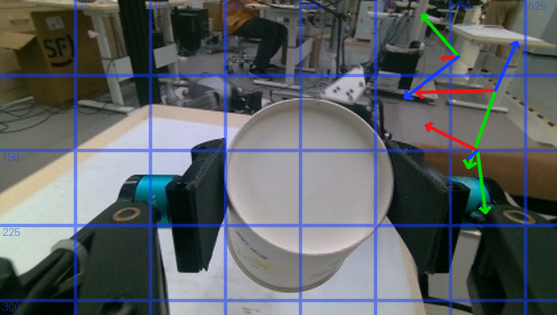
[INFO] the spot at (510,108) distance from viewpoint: 9 ft
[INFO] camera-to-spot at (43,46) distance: 6 ft
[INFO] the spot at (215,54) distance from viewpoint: 12 ft
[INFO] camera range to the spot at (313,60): 10 ft
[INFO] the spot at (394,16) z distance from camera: 10 ft
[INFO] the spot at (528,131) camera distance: 7 ft
